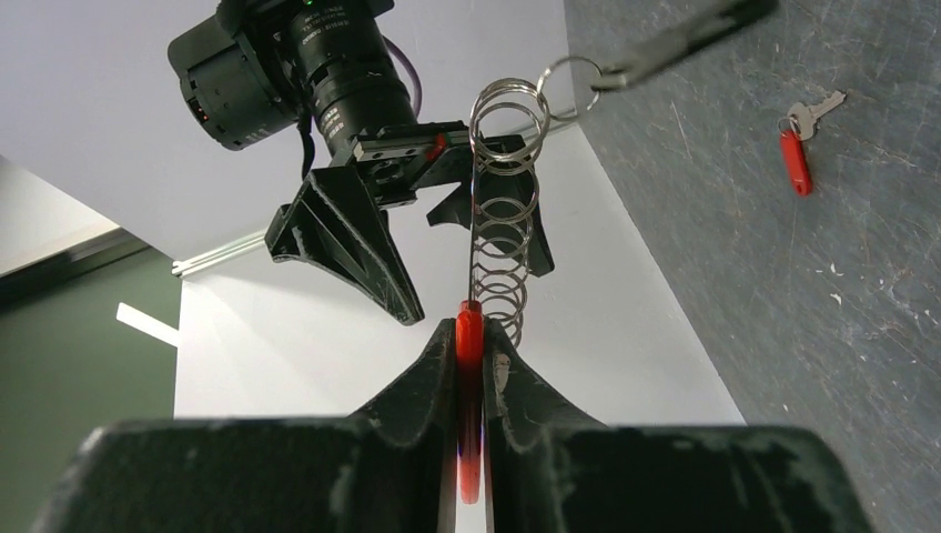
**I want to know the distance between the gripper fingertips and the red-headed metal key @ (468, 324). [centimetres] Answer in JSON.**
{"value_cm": 2.5}

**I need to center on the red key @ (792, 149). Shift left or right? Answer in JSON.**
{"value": "right"}

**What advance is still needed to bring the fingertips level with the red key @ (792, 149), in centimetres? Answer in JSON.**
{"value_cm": 19.1}

